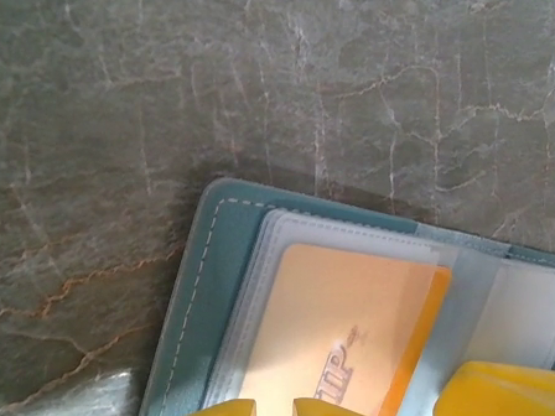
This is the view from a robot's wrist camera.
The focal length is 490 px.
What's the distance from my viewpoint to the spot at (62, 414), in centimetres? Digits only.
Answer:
9.3
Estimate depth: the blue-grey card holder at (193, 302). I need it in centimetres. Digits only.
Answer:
9.4
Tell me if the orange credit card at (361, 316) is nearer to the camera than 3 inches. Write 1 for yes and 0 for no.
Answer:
0
